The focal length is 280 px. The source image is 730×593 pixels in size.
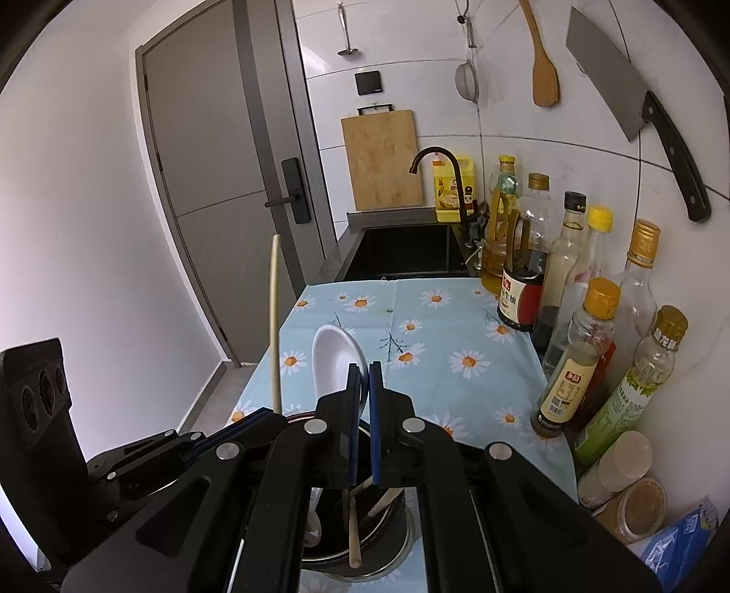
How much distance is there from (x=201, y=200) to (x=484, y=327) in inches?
52.09

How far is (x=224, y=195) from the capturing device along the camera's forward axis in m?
1.12

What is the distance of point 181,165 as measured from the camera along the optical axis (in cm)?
104.1

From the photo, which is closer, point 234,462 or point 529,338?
point 234,462

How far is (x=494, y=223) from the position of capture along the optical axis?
46.2 centimetres

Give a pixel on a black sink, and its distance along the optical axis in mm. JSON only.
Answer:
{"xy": [406, 251], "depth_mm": 1008}

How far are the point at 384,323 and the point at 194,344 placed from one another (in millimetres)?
1482

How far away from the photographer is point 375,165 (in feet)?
3.03

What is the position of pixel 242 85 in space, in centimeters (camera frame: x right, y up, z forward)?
(-48.9, 89.6, 81.5)

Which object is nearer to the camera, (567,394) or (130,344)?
(567,394)

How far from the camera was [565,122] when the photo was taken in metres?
0.28

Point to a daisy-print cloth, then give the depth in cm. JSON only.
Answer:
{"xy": [432, 329], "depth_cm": 47.9}

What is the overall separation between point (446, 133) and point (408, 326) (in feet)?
2.46

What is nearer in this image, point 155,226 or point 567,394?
point 567,394

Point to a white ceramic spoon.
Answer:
[335, 360]

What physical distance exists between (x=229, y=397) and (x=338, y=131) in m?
1.58

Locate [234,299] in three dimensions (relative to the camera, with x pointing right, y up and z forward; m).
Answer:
(-0.709, 0.022, 1.449)

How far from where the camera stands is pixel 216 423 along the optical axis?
4.540ft

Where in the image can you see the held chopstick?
(275, 319)

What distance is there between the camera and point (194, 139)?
965 mm

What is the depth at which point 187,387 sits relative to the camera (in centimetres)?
141.6
